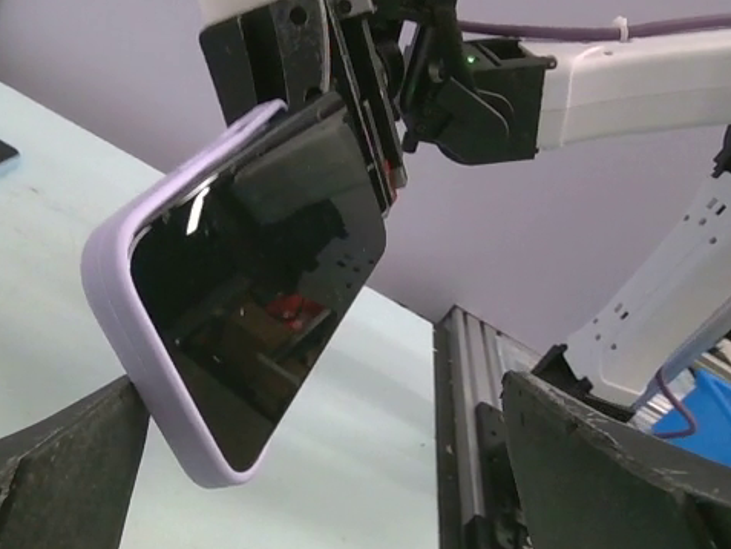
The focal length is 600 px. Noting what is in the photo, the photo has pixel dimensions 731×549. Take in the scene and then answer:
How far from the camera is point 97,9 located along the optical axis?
72.1cm

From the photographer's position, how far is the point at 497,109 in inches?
13.56

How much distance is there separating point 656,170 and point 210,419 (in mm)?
765

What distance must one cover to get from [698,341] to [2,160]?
63.8 centimetres

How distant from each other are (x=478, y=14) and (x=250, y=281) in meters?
0.620

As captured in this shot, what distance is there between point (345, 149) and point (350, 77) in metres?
0.046

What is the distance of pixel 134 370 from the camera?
0.127m

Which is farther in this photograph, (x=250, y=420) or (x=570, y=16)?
(x=570, y=16)

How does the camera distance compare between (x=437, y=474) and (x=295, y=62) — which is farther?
(x=437, y=474)

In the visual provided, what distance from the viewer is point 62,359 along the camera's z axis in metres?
0.427

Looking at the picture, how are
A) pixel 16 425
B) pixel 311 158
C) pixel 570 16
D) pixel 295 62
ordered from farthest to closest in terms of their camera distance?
pixel 570 16 > pixel 16 425 > pixel 295 62 > pixel 311 158

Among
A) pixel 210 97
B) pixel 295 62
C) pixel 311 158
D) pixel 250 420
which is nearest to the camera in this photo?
pixel 250 420

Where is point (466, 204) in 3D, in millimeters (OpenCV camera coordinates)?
(132, -91, 804)

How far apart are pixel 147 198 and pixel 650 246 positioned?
80.2 centimetres

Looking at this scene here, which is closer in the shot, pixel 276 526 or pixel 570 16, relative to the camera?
pixel 276 526

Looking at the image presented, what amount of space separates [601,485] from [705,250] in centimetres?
41.7

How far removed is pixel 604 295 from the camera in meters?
0.849

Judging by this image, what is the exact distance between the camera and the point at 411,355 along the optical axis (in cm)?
71.2

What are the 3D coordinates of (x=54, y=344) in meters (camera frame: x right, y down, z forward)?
(-0.234, 0.052, 0.434)

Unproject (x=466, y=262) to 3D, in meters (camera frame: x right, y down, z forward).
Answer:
(0.139, -0.015, 0.840)

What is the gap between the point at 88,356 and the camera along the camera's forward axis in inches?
17.40

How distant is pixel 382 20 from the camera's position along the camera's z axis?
1.044 ft

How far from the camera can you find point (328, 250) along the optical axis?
20.5cm
